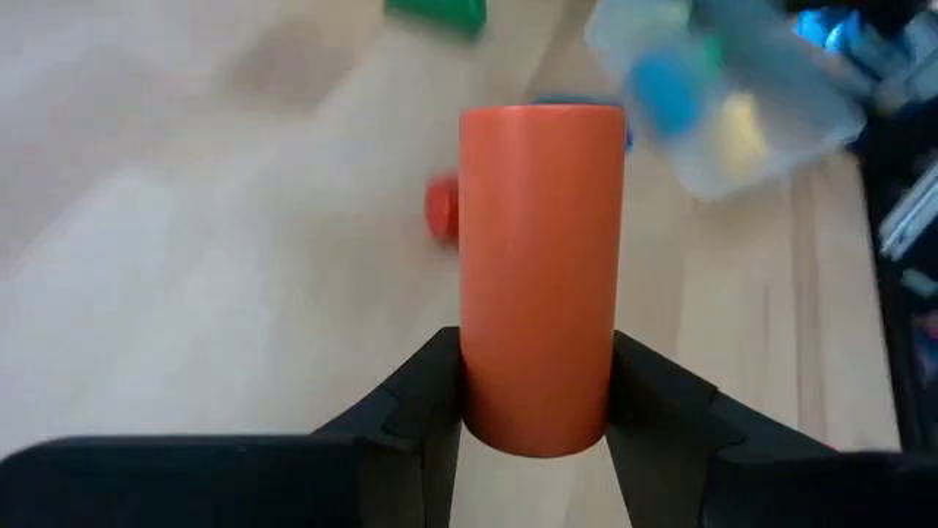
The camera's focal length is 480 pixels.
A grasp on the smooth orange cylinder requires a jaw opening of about 3 centimetres.
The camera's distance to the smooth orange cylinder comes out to 8 centimetres.
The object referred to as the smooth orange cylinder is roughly 6 centimetres long.
